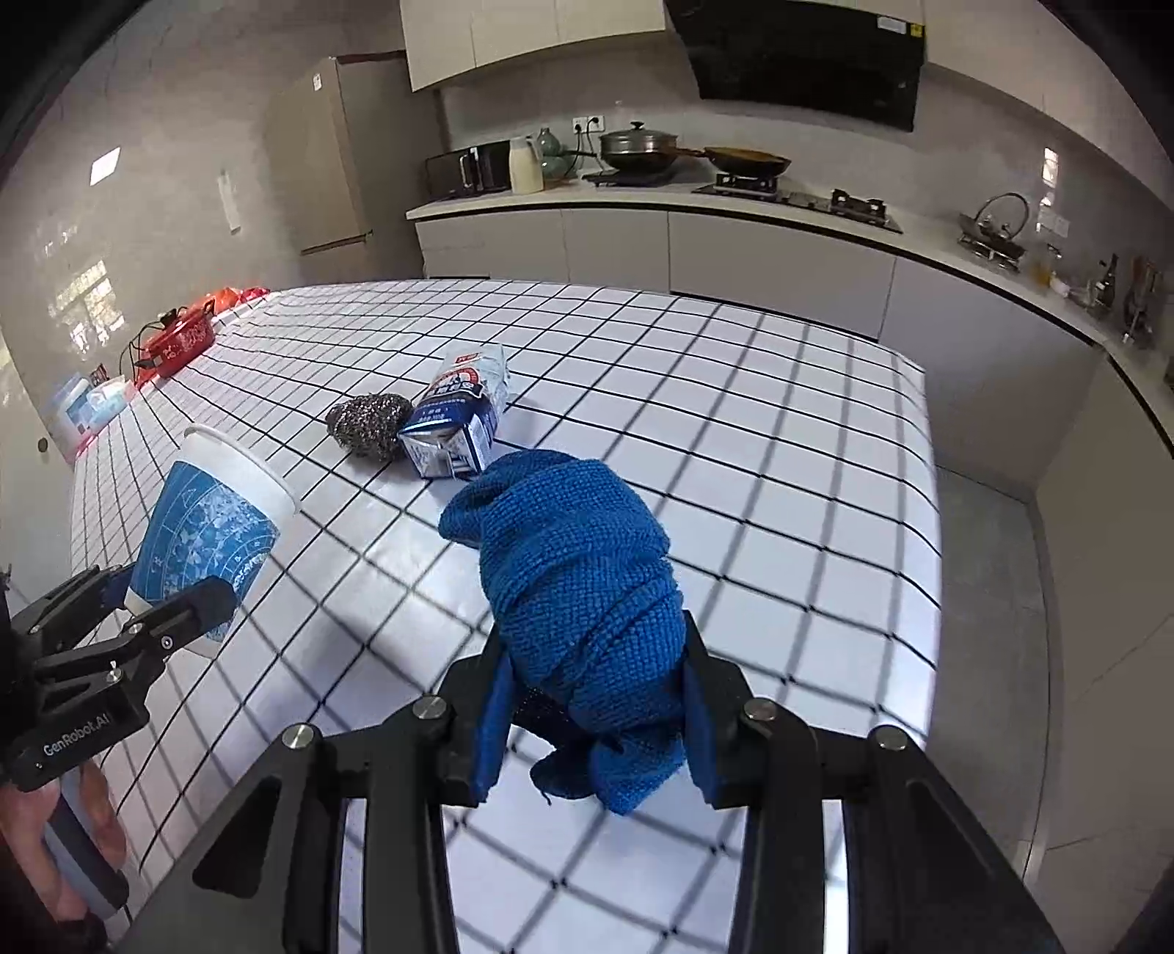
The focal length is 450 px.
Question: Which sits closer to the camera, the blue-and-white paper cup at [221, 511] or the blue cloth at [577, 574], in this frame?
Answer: The blue cloth.

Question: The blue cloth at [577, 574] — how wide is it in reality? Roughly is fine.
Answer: 4 cm.

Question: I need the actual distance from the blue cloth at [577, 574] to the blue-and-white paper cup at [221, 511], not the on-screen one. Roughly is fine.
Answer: 15 cm.

